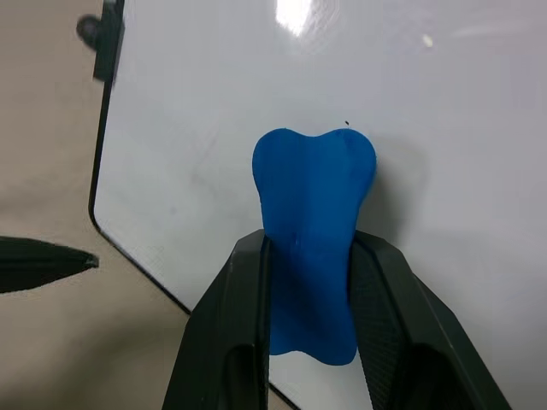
Find the distance between the board seen at (214, 102) and the camera. Report lengths in metres.
0.13

Is the eraser seen at (312, 206) in excess of 0.1 meters from the lens? (Y/N)
N

Is the camera more than 0.02 meters away from the spot at (412, 331)? (Y/N)
Y

Estimate the distance between the camera and the spot at (302, 235). Report lengths in metres.
0.09

Report the depth value at the spot at (277, 49). Report lengths in metres.
0.11

